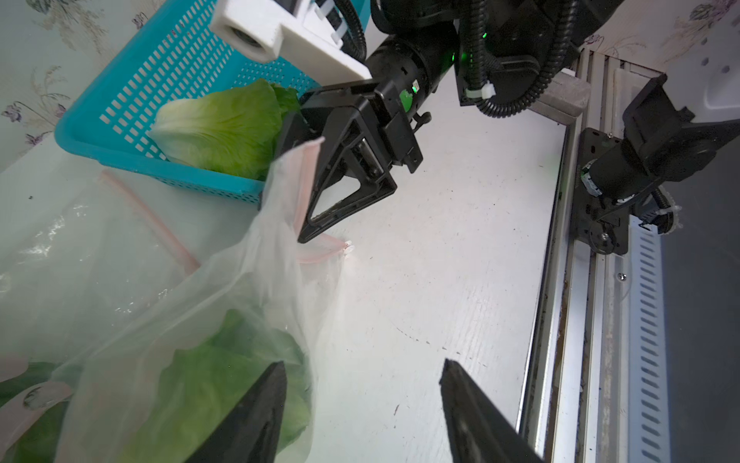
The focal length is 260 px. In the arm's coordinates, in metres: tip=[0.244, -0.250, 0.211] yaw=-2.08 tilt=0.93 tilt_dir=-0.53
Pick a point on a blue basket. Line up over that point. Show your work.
Blue basket: pixel (175, 61)
Spot straight below the gripper: (361, 368)
Gap right in the picture ~ -0.253 m
Gap up in the picture ~ 0.345 m
Picture right, in the arm's axes = (cos(yaw), sin(yaw)) = (cos(-2.08), sin(-2.08)) = (-0.487, -0.873)
Picture up, in the arm's axes = (-sin(yaw), cos(yaw)) = (0.873, -0.487)
Move = gap right * picture right + gap up * picture up = -0.253 * (-0.487, -0.873) + 0.345 * (0.873, -0.487) = (0.424, 0.053) m
Target = tip + move = (0.244, -0.250) + (0.424, 0.053) = (0.668, -0.197) m
Length of the move = sqrt(0.424**2 + 0.053**2) = 0.427 m
Lined up to begin with (within 0.02 m)? 0.427 >= 0.02, so no
